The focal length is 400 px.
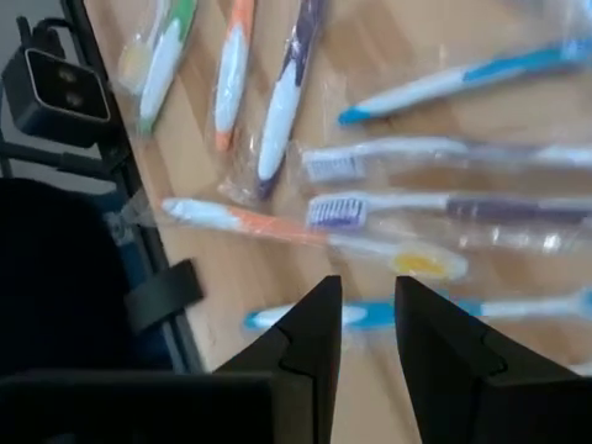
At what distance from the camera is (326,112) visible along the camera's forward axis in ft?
0.66

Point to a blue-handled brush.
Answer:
[479,308]

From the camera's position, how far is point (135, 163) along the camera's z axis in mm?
267

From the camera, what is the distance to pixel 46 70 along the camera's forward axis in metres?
0.25

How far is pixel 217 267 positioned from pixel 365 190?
0.10m

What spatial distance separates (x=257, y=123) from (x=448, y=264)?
4.95 inches

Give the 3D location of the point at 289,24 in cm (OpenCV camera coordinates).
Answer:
(-0.3, -10.6, 21.6)

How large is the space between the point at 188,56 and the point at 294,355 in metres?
0.23

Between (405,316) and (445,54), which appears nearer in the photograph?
(405,316)

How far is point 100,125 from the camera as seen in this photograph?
10.22 inches

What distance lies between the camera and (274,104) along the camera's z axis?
0.681 feet

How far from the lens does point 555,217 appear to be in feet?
0.47

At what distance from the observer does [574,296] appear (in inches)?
5.56

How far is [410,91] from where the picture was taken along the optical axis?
17.5 cm

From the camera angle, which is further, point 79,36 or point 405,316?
point 79,36

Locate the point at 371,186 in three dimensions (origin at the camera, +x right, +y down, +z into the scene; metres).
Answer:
(0.035, -0.016, 0.183)

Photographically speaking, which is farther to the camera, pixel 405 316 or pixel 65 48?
pixel 65 48

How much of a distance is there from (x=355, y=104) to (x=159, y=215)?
0.453 feet
